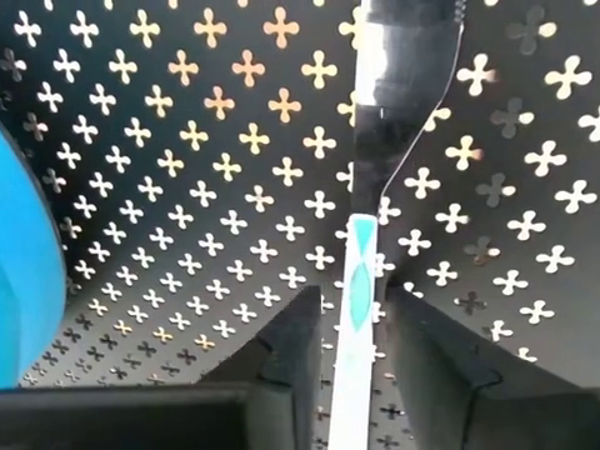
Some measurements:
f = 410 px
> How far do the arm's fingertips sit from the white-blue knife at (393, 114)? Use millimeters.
50 millimeters.
